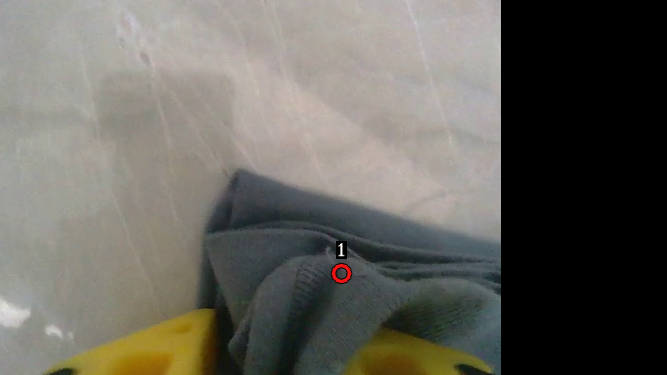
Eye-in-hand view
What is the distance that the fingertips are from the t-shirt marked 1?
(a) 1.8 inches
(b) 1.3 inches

(b) 1.3 inches

